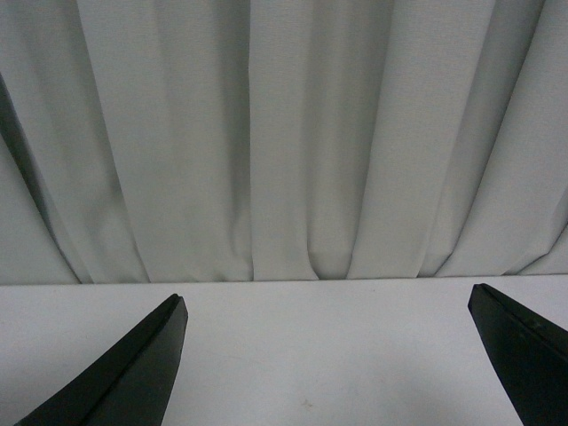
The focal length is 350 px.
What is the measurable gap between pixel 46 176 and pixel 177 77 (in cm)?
18.7

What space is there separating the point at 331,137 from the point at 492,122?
166 millimetres

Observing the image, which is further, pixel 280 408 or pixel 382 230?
pixel 382 230

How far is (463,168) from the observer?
0.385 m

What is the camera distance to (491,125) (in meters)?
0.361

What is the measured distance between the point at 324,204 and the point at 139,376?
1.133 feet

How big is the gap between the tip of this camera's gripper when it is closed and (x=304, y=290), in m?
0.377

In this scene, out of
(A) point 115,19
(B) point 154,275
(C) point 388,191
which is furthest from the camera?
(B) point 154,275

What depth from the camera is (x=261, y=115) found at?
327mm

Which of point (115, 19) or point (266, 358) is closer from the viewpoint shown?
point (115, 19)

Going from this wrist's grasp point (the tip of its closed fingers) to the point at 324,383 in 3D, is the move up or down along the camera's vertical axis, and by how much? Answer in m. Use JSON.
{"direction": "down", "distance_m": 0.146}

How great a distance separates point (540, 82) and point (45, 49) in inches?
17.52

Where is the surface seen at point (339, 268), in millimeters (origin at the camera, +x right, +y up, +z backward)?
(73, -68, -471)

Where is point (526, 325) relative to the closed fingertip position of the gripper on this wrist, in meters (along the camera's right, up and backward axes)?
(0.046, -0.002, 0.022)

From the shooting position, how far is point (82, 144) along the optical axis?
364mm

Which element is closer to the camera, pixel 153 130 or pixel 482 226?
pixel 153 130

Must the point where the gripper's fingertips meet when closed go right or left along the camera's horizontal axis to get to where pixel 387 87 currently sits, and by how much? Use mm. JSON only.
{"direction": "right", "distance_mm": 84}

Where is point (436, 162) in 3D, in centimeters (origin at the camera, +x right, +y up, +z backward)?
(15.3, 5.5, -35.5)

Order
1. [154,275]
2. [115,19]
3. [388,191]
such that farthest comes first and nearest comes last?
1. [154,275]
2. [388,191]
3. [115,19]

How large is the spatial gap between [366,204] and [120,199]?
0.281 metres

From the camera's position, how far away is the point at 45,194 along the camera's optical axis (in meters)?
0.404

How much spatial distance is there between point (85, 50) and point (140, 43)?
0.062m

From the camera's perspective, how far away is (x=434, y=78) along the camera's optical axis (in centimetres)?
30.9

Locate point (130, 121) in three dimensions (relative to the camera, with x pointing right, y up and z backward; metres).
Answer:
(-0.147, 0.092, -0.337)

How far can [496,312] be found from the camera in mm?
87

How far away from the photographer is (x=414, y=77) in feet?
1.012

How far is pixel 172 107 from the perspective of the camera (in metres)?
0.333
